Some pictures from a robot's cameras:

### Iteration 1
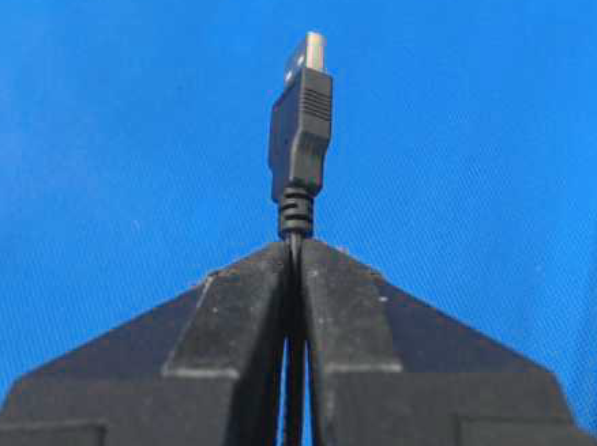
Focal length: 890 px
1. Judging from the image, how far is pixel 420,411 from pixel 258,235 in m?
0.181 meters
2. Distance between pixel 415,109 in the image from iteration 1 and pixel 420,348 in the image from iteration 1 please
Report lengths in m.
0.197 meters

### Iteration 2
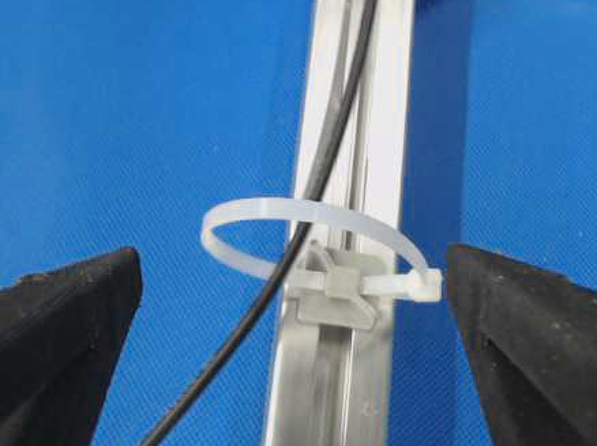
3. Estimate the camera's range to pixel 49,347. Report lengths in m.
0.115 meters
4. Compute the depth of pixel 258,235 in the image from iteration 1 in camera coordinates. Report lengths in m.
0.264 meters
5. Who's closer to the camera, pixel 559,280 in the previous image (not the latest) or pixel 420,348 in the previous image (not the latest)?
pixel 420,348 in the previous image (not the latest)
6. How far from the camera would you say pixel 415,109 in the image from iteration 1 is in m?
0.290 meters
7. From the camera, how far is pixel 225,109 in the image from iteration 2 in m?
0.280 meters
